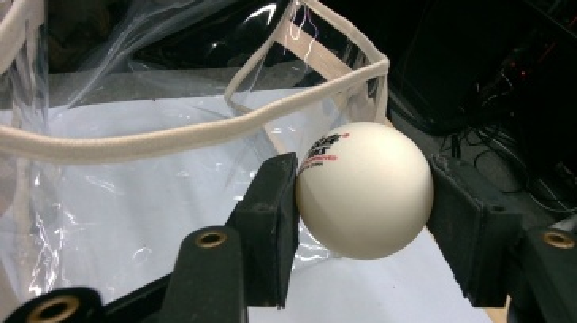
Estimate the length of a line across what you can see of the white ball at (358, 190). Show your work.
Real size ~ 3.7 cm
Endpoints: (297, 190), (433, 190)
Apparent size = 433 - 297 = 136 px
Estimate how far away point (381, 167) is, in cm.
8.8
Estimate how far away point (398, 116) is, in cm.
165.4
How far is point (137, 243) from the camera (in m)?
0.304
